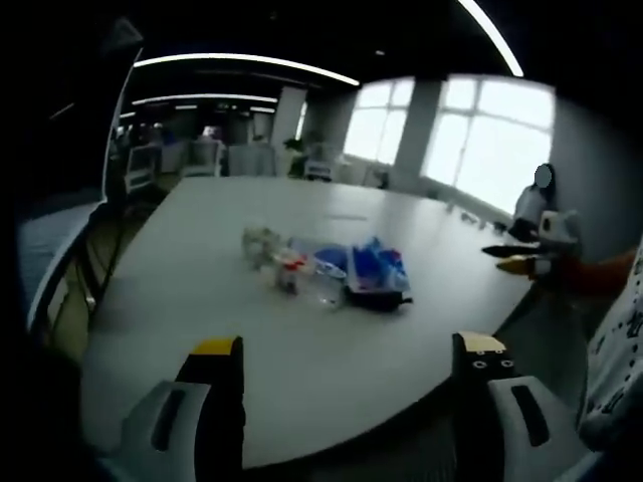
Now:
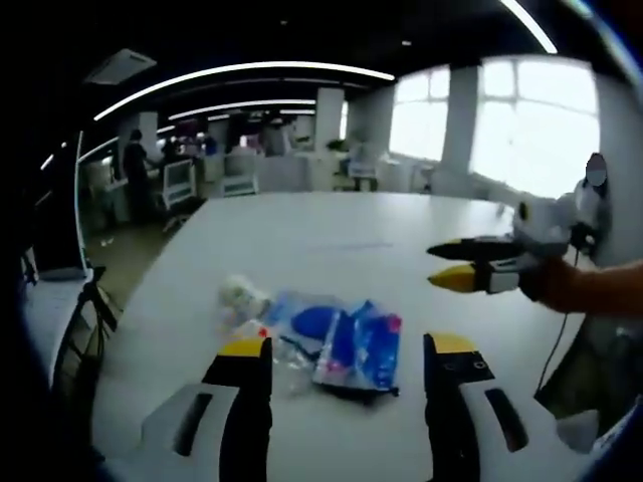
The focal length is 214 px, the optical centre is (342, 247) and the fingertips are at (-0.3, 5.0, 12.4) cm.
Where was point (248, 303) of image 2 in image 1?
[277, 240]
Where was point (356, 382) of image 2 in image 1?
[386, 288]
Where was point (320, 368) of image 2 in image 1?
[352, 282]
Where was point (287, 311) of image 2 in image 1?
[305, 252]
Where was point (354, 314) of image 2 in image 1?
[365, 248]
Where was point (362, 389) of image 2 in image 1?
[392, 292]
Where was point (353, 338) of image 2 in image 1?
[373, 259]
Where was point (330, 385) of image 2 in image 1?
[364, 293]
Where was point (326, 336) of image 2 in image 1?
[346, 264]
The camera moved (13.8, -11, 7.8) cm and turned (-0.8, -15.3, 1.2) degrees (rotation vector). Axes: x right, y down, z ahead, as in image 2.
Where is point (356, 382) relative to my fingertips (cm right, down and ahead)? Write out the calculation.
Match in image 1: (386, 288)
Lens distortion: too large to triangulate
Estimated depth ≈ 22.5 cm
Right of the camera ≈ 1.8 cm
Down from the camera ≈ 16.6 cm
From the fingertips = (right, down, depth) - fingertips = (1.8, 16.6, 22.5) - (-0.3, 5.0, 12.4) = (2.1, 11.6, 10.1) cm
Is that point where the fingertips would close? no
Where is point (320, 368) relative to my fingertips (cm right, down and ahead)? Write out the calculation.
Match in image 1: (352, 282)
Lens distortion: noticeable, but triangulation still works here
Corrected for the turn = (352, 282) rotated by (0.8, 15.3, -1.2) degrees = (412, 280)
Parallax in x = 412 - 320 = 92 px
Pixels from centre = 412 - 342 = 70 px
Depth = (focal length × move right - pixels from centre × move ahead) / parallax = (214 × 13.8 - 70 × 7.8) / 92 = (2953.2 - 546) / 92 = 2407.2 / 92 = 26.2 cm
Right of the camera ≈ -2.9 cm
Down from the camera ≈ 16.7 cm
From the fingertips = (right, down, depth) - fingertips = (-2.9, 16.7, 26.2) - (-0.3, 5.0, 12.4) = (-2.6, 11.7, 13.8) cm
Is that point where the fingertips would close? no
